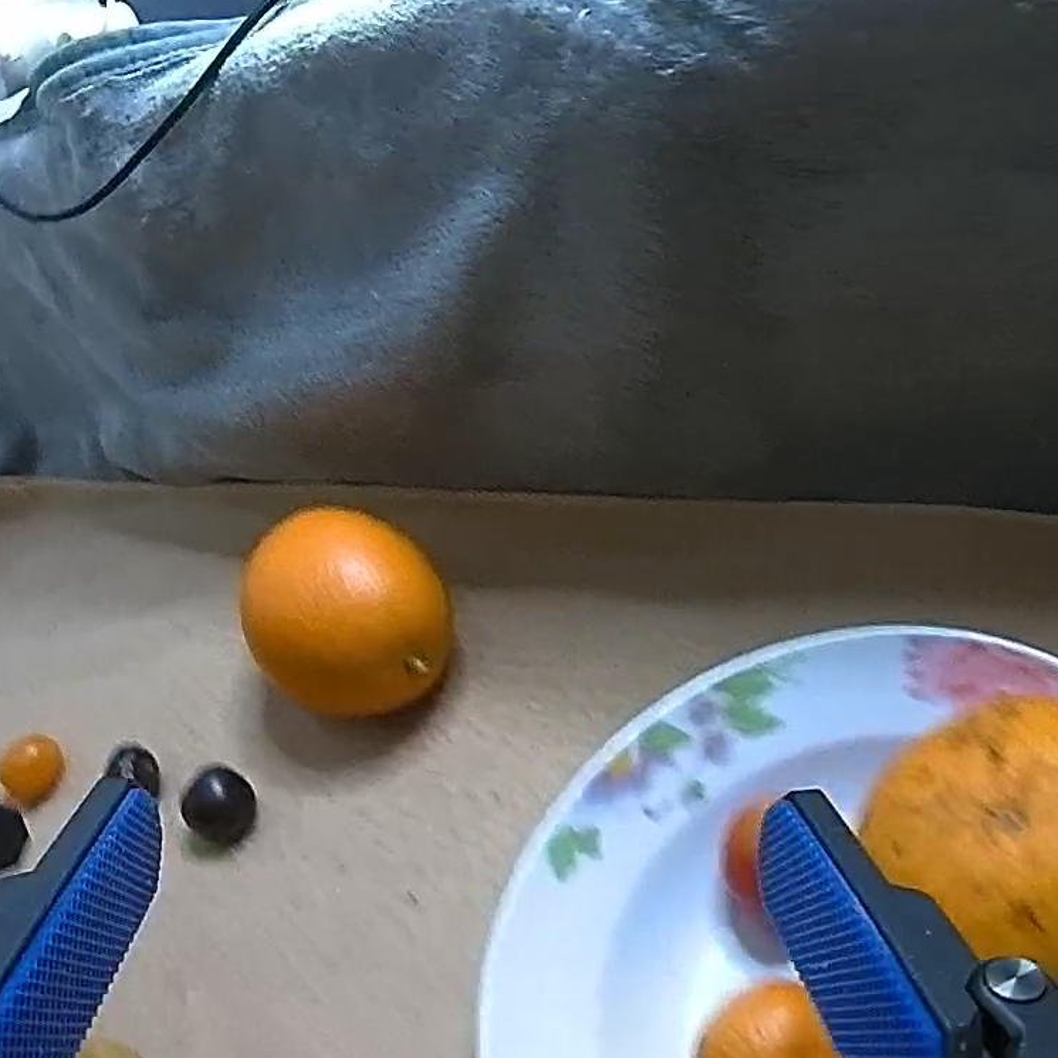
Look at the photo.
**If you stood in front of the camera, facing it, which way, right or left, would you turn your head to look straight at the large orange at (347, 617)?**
Right.

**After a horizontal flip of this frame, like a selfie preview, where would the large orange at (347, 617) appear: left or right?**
Right.

